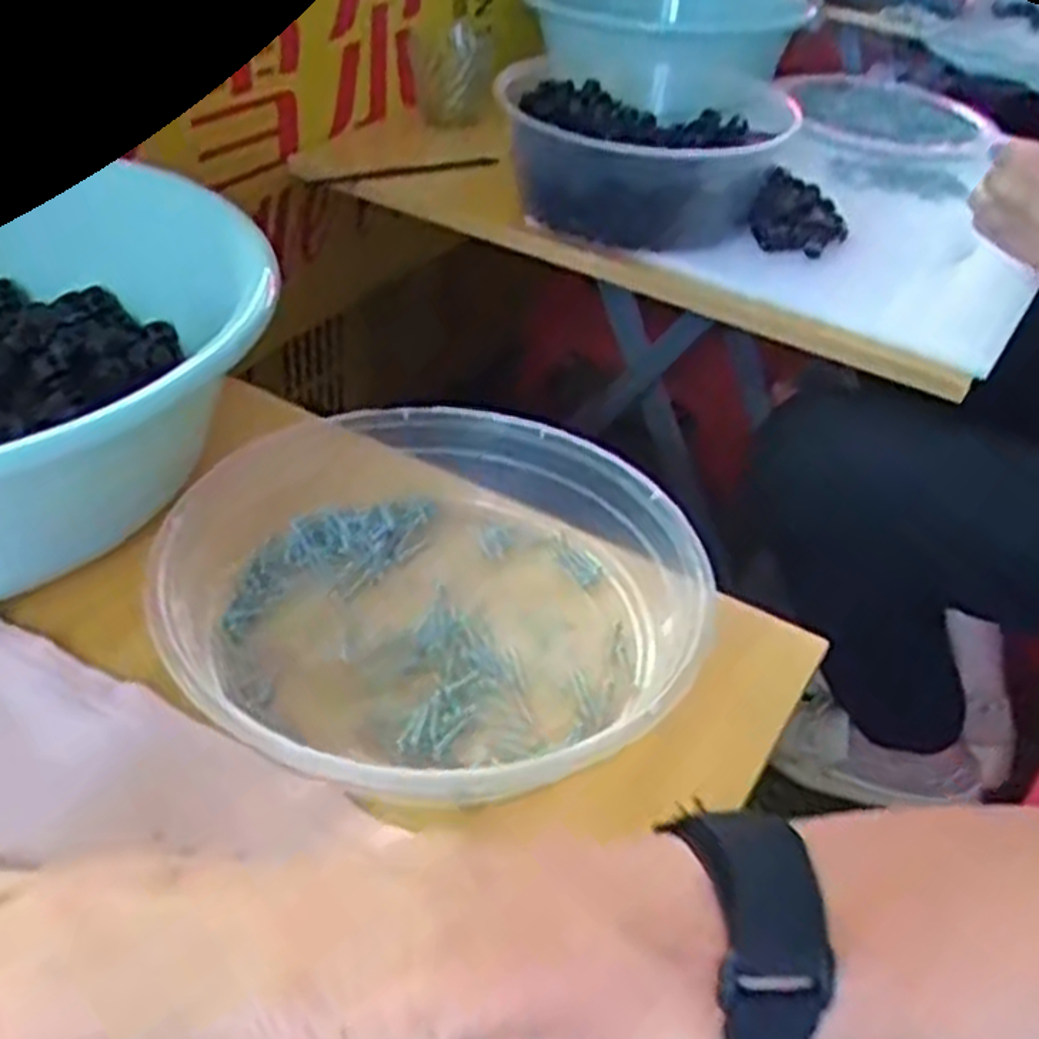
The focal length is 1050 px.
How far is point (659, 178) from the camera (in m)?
0.816
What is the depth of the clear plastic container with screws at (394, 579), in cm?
41.6
